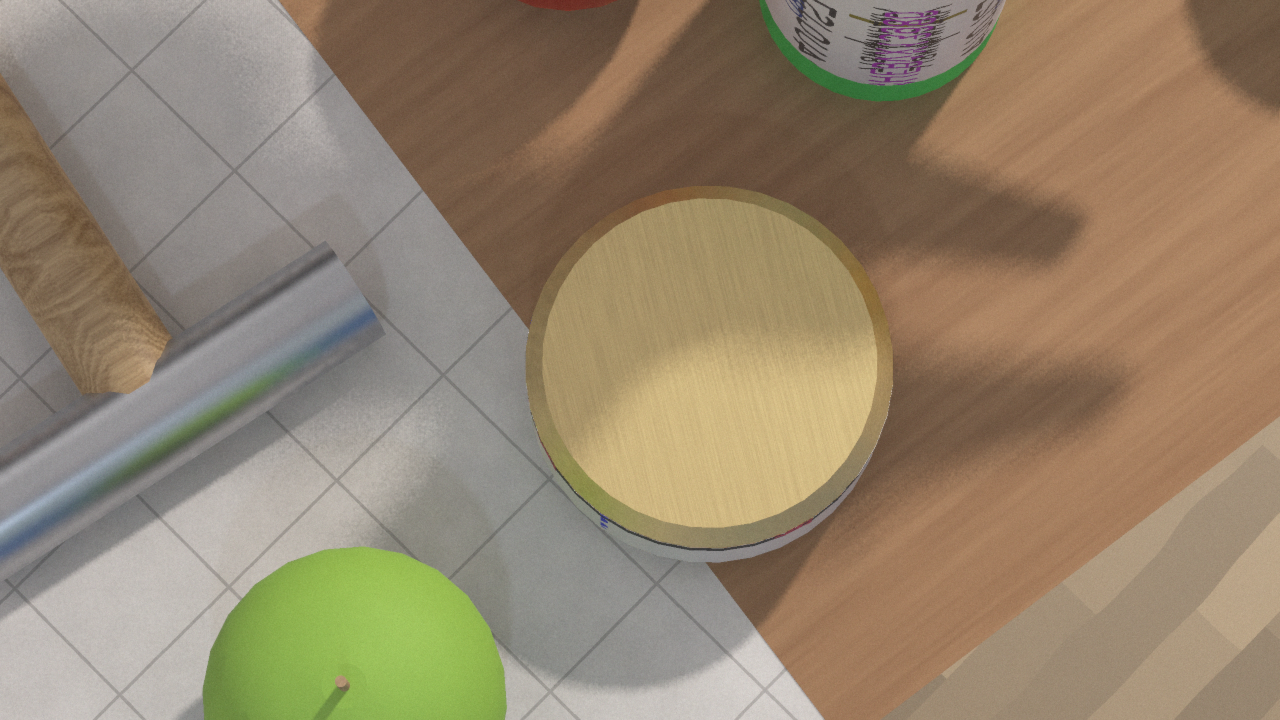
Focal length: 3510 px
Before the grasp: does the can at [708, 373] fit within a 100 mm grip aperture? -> Yes
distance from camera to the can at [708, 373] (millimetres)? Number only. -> 804
